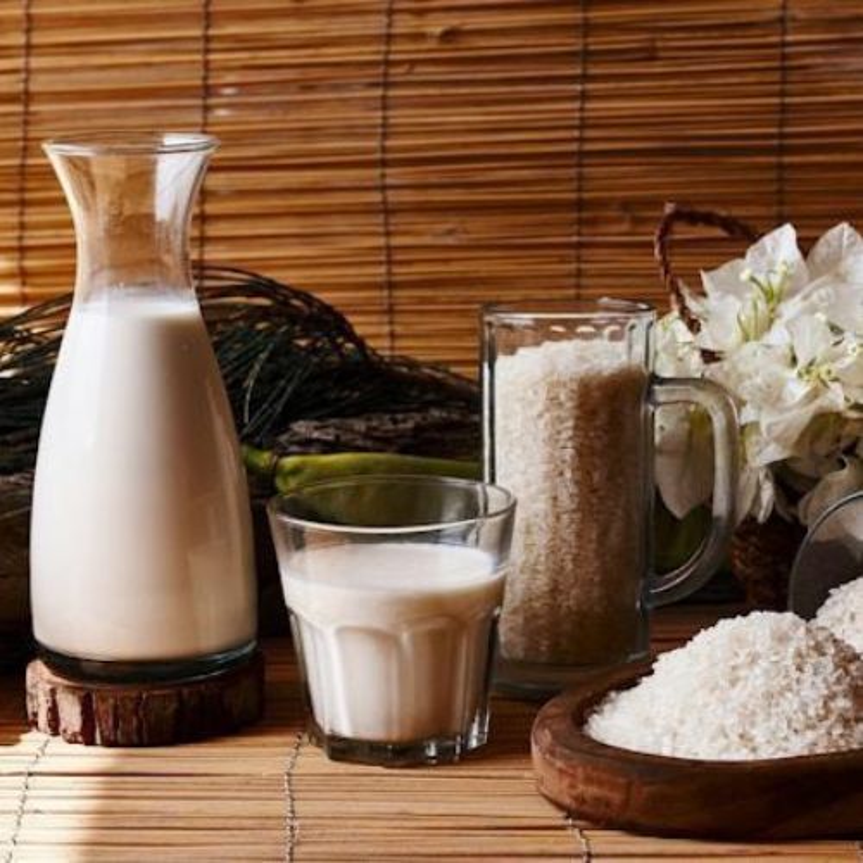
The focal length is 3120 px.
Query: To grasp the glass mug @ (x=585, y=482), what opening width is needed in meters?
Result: 0.10 m
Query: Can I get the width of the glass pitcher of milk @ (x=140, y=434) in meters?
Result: 0.07 m
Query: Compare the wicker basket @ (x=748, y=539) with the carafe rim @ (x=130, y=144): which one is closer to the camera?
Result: The carafe rim
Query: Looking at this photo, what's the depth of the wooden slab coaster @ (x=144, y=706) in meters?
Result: 1.22 m
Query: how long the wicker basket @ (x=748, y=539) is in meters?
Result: 0.19 m
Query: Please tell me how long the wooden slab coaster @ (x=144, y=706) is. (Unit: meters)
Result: 0.09 m
